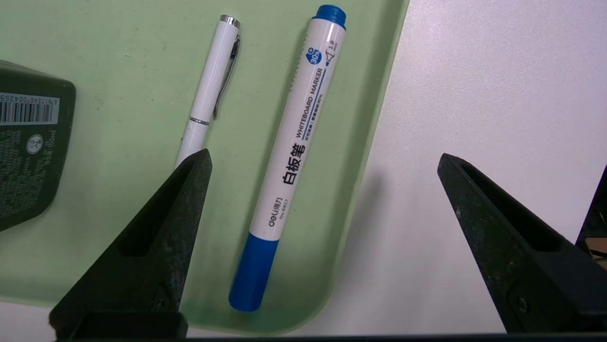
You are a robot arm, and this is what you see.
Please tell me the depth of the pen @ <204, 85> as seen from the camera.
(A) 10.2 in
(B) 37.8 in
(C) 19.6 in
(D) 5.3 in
(D)
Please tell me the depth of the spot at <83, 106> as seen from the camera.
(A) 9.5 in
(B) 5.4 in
(B)
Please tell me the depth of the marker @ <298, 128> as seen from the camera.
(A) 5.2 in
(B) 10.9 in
(A)
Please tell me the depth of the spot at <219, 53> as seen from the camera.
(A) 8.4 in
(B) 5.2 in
(B)
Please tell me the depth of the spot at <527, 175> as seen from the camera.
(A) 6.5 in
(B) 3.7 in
(A)
